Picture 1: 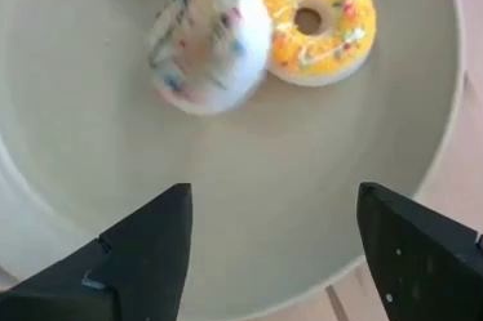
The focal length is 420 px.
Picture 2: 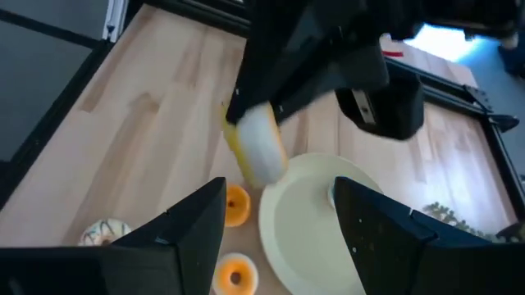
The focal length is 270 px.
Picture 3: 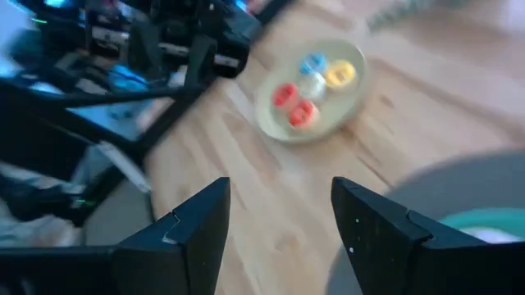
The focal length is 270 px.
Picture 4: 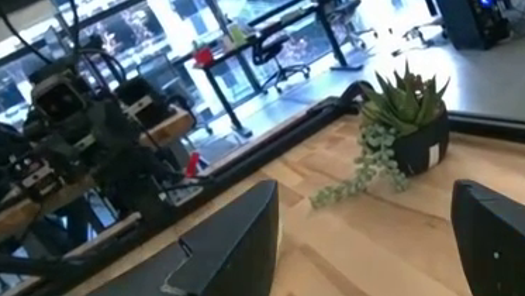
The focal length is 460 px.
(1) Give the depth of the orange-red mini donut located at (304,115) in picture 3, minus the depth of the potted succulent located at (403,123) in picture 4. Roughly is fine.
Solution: -7cm.
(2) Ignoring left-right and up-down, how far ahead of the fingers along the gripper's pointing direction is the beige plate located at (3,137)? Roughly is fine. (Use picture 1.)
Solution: 5cm.
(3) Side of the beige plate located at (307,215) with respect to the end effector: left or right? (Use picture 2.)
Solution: Right.
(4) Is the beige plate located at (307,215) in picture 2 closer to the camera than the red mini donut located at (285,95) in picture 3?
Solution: Yes.
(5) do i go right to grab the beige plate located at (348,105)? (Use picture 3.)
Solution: Yes.
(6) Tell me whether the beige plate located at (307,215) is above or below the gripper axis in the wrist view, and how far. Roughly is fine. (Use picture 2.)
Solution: Down 15cm.
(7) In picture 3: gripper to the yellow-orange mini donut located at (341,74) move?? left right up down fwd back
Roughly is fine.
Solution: Right 11cm, up 1cm and forward 32cm.
